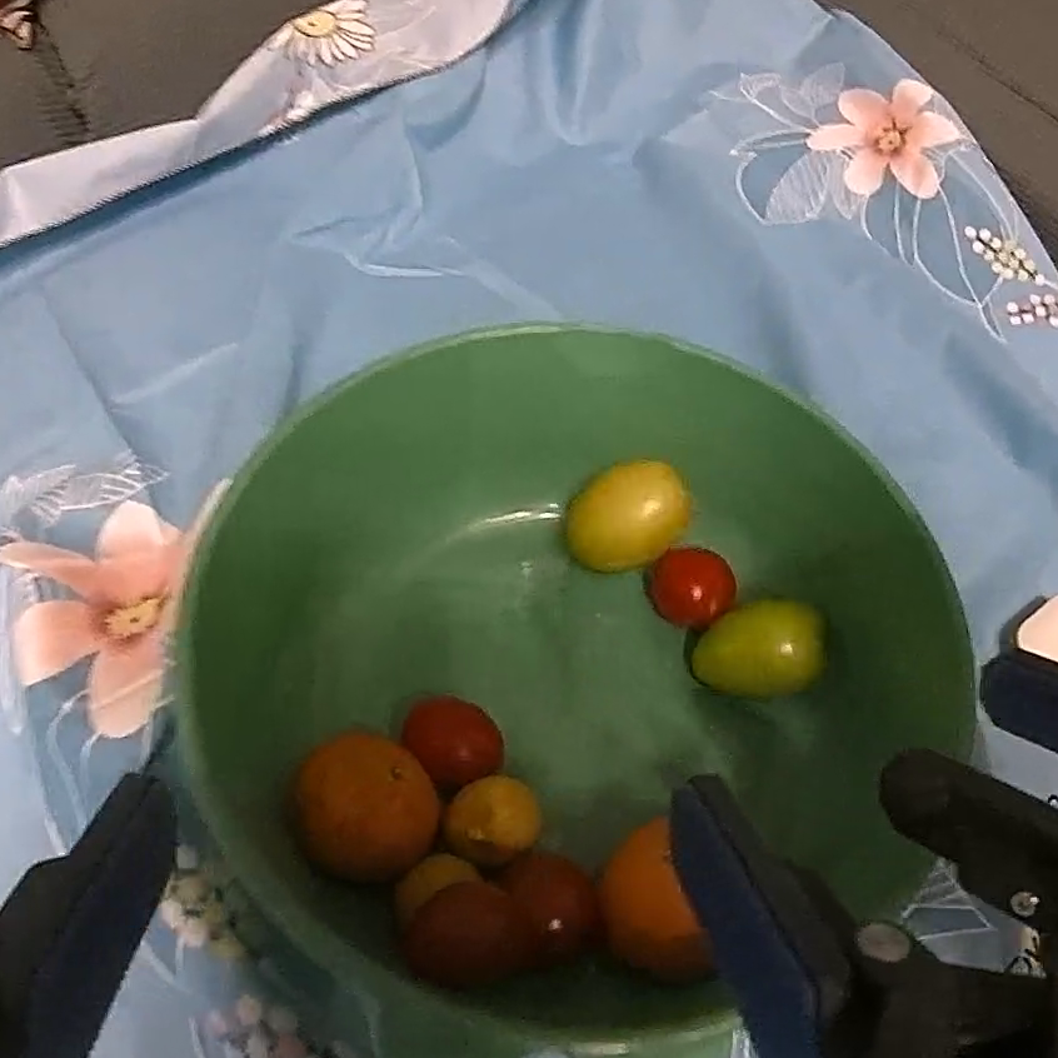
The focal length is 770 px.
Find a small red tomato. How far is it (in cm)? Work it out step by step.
Location: (694, 584)
Edge pixels: (657, 613), (724, 558)
Apparent size = sqrt((724 - 657)^2 + (613 - 558)^2) = 87 px
Real size ≈ 2.9 cm
Depth = focal length * real size / apparent size = 770 * 2.9 / 87 = 25.7 cm
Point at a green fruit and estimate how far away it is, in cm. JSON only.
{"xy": [759, 647], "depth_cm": 22.0}
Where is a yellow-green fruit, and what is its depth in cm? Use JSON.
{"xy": [628, 515], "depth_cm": 24.4}
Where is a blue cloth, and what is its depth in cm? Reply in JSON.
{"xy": [432, 181], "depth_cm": 40.9}
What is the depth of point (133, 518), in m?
0.281
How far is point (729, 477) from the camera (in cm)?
23.9
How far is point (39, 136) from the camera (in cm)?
39.0
